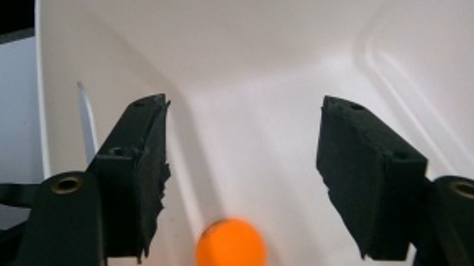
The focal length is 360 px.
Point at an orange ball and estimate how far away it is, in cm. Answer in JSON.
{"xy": [230, 247], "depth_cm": 22.6}
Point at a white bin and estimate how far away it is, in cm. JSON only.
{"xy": [255, 9], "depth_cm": 24.6}
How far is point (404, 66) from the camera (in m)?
0.289
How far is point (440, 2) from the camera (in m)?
0.249
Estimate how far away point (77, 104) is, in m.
0.157
